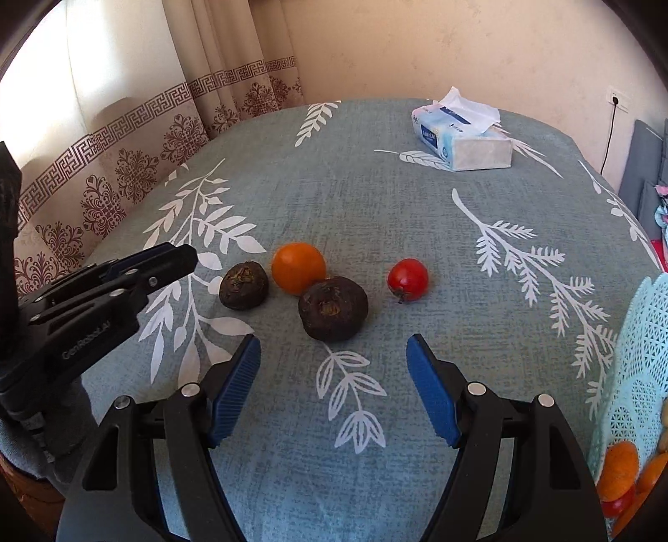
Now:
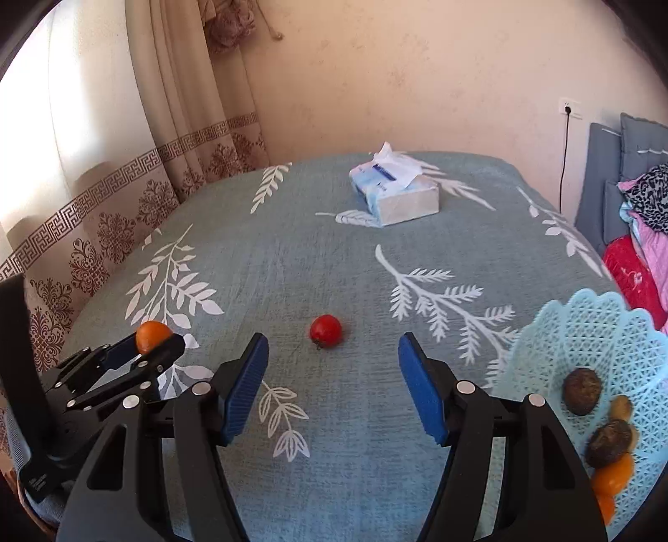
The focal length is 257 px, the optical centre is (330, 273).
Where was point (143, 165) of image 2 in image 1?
[171, 99]
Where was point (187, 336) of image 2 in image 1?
[215, 277]
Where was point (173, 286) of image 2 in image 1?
[201, 221]
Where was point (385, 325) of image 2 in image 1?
[475, 280]
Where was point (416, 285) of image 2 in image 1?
[501, 238]
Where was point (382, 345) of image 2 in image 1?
[473, 303]
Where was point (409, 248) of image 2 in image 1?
[488, 197]
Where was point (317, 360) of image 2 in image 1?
[395, 317]
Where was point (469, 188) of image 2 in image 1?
[534, 151]
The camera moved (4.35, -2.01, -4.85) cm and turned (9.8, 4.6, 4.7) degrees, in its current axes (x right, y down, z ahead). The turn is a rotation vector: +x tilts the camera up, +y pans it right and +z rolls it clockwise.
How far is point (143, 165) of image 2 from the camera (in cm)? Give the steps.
In image 1: (171, 99)
Lens distortion: too large to triangulate
Depth by eye: about 45.7 cm
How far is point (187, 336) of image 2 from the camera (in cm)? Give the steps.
In image 1: (215, 277)
Lens distortion: too large to triangulate
Depth by eye: about 24.5 cm
